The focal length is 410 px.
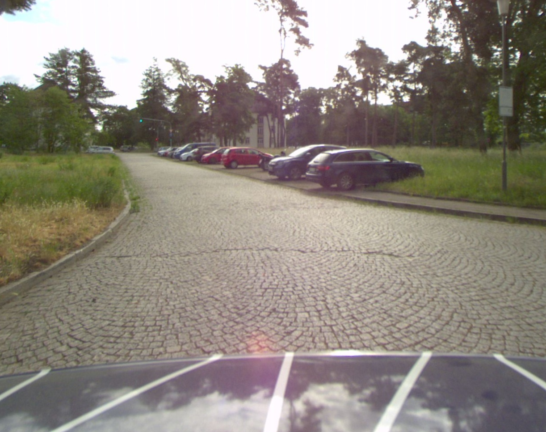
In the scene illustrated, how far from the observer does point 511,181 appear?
417 inches

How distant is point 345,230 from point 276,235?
133cm

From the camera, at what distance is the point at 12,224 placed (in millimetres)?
7501

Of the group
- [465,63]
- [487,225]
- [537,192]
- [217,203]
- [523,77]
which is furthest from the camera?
[523,77]

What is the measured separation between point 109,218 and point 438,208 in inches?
316

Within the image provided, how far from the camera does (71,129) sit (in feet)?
199

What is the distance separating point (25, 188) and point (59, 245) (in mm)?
6768

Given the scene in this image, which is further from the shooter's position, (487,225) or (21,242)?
(487,225)

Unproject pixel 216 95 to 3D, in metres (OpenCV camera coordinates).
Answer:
(-9.64, -20.81, 68.01)

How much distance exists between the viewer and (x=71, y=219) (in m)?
8.07

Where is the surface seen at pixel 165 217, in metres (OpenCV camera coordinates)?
(-2.56, -0.01, 10.01)

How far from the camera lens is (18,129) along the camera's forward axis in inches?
2180

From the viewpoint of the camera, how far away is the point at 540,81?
33937 millimetres

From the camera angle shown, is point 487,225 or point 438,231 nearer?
point 438,231

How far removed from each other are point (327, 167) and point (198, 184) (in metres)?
5.98

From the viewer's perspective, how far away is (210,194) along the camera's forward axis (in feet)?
46.2

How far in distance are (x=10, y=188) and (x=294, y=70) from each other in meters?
66.5

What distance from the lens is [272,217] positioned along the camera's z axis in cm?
950

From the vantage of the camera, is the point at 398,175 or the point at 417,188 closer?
the point at 417,188

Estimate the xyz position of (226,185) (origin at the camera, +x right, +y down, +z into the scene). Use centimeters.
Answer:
(-185, -128, 1663)

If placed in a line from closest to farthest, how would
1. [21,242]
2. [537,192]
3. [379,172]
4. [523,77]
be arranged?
[21,242] → [537,192] → [379,172] → [523,77]

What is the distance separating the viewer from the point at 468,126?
3095 centimetres

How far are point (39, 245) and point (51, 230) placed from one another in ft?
3.89
